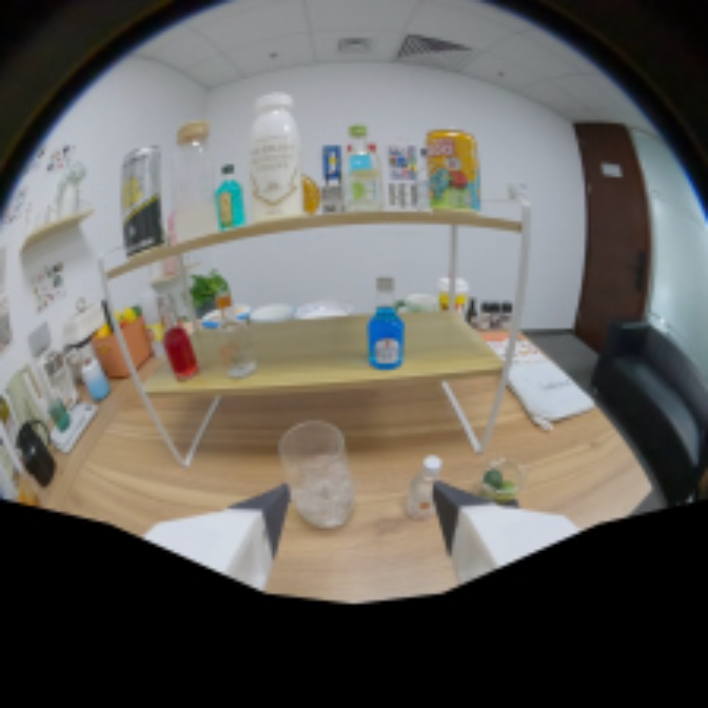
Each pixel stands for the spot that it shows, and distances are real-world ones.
distance from pixel (418, 497) to pixel (453, 181) is roughly 33 cm
In camera coordinates, pixel (412, 485) has a depth of 28 cm.
The vector from pixel (412, 485) to pixel (387, 485) has a length of 8 cm.
The camera is separated from pixel (453, 181) by 21 cm.
Measured from the camera, pixel (387, 485) is 35 cm away.
Judging by eye, pixel (365, 282) is 207 cm from the camera.
